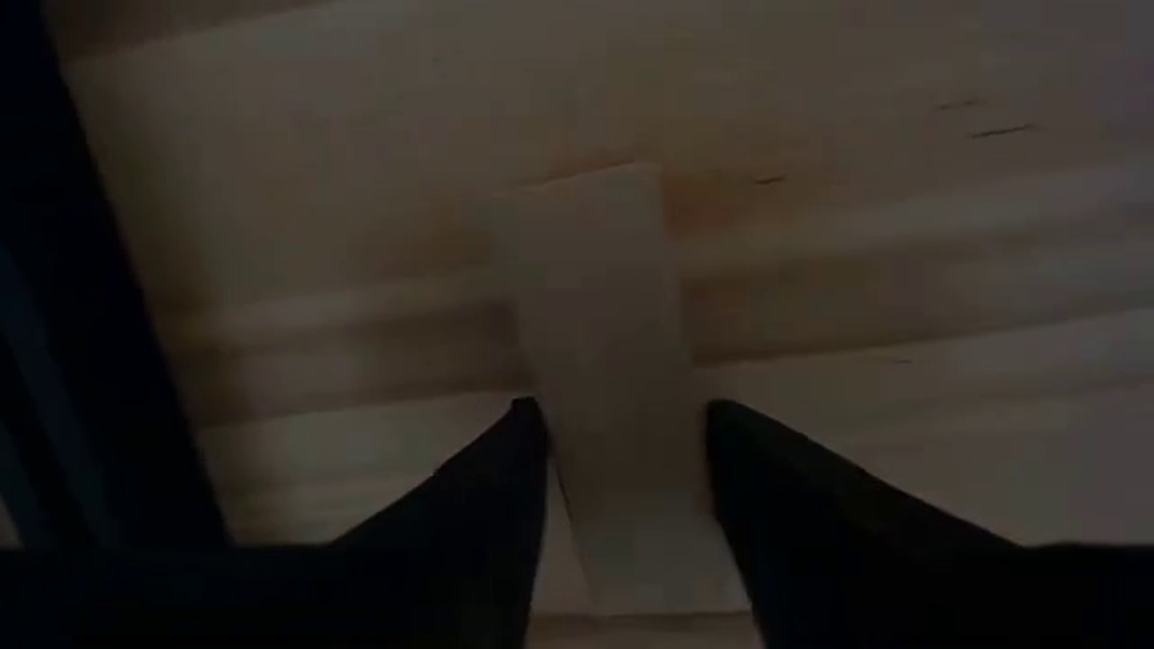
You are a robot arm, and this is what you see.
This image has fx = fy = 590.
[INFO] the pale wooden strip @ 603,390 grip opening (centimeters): 2.5
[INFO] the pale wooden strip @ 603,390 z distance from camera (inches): 3.8
